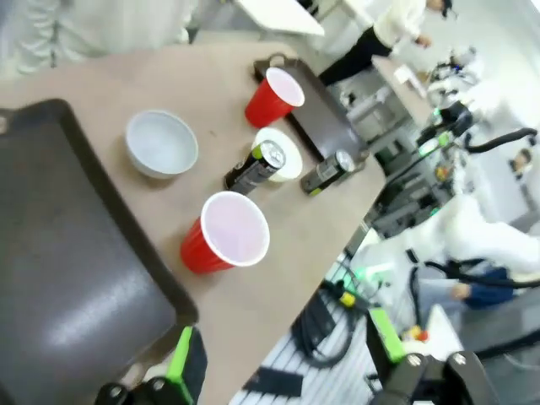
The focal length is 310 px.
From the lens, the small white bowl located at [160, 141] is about 0.471 metres away.
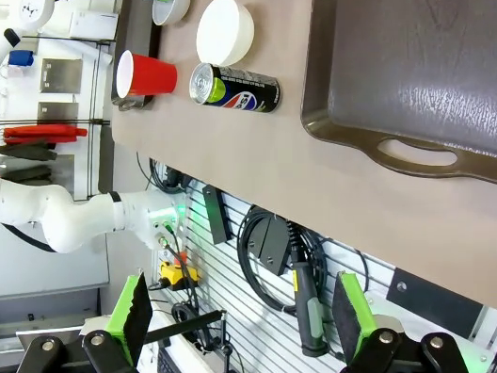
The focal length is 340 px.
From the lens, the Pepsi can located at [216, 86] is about 0.388 metres away.
